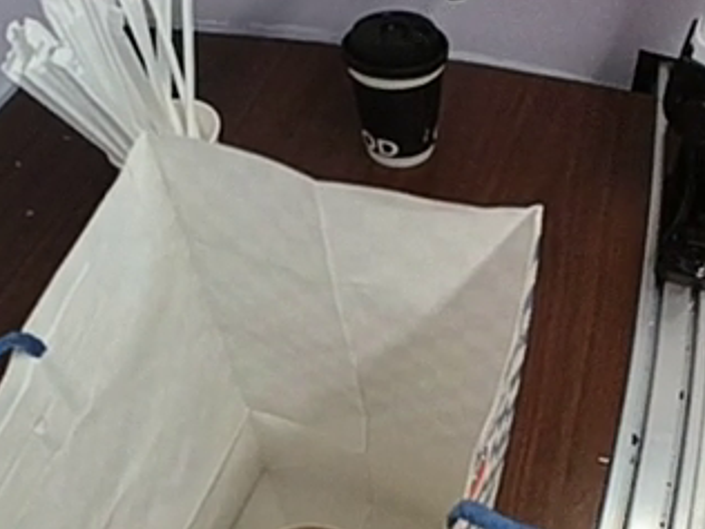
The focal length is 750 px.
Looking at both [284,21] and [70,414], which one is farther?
[284,21]

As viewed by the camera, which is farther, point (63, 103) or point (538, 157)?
point (538, 157)

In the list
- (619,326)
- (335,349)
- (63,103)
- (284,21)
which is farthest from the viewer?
(284,21)

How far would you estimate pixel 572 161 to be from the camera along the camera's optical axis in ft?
2.161

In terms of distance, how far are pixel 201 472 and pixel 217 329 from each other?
0.281 ft

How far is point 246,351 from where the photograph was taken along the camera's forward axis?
1.196 feet

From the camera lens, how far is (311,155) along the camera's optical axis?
2.253ft

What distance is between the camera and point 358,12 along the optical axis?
851 mm

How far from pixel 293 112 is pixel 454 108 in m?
0.158

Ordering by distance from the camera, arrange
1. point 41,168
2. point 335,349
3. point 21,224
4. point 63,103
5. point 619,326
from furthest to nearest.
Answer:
point 41,168, point 21,224, point 619,326, point 63,103, point 335,349

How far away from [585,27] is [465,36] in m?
0.139

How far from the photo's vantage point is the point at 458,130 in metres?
0.697

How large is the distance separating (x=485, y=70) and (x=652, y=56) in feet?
0.622

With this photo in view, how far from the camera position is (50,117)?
777mm

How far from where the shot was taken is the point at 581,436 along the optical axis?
480 millimetres

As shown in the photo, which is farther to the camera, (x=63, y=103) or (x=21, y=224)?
(x=21, y=224)

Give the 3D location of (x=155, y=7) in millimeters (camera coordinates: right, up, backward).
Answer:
(-143, 192, -524)

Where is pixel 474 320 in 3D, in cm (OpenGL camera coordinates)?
(4.5, -2.0, -27.6)

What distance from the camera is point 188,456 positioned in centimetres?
36.7

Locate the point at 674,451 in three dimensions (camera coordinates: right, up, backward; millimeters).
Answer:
(220, -123, -468)

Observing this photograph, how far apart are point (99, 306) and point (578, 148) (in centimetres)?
52.8

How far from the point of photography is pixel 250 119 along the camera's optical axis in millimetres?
733

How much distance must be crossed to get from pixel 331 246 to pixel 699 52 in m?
0.372
